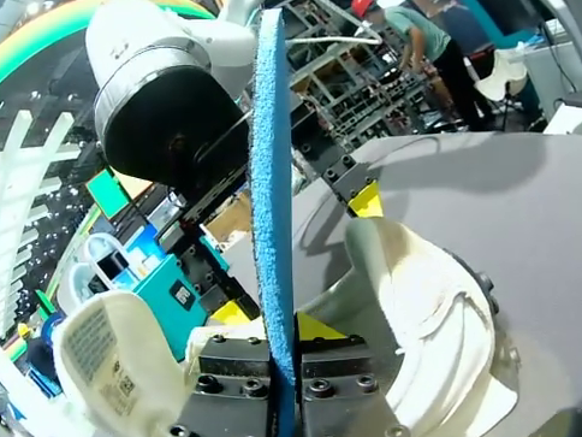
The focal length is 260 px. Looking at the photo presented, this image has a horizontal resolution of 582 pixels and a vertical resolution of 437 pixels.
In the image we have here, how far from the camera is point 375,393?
0.061m

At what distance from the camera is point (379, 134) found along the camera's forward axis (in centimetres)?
231.2

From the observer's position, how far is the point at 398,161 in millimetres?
482

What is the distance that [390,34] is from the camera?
6.262 feet

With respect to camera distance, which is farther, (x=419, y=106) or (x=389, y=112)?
(x=419, y=106)

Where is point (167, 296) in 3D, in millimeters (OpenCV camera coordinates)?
(-229, 144, 417)

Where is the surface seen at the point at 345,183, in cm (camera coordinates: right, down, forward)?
(2.9, -1.9, 13.4)

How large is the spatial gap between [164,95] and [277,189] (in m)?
0.070

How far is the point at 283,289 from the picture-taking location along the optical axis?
7.4 centimetres

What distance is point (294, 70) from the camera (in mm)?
2058

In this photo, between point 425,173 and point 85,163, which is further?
point 85,163

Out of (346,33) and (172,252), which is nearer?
(172,252)

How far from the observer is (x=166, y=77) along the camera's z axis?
8.4 cm

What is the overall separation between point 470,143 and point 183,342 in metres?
0.575

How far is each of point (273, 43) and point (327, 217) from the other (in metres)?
0.452

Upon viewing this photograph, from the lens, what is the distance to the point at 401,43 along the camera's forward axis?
6.341 feet

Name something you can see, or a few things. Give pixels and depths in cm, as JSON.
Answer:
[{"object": "insole", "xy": [271, 172], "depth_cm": 6.7}]

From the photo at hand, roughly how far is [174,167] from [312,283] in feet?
0.805
